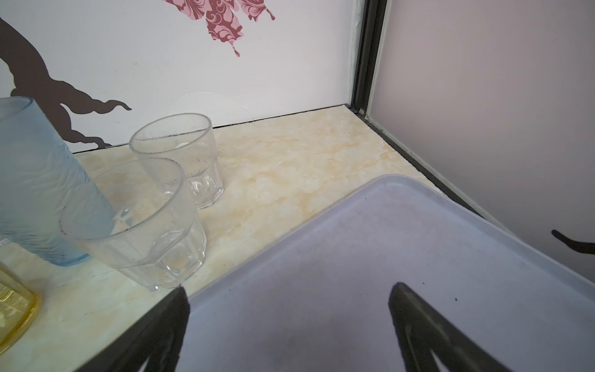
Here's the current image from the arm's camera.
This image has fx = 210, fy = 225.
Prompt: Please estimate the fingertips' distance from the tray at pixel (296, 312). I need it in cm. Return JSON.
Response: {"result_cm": 9.2}

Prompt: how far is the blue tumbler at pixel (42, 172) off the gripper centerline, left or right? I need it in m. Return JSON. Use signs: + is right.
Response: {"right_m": -0.200}

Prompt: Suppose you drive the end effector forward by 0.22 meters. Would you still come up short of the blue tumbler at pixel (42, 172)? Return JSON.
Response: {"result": false}

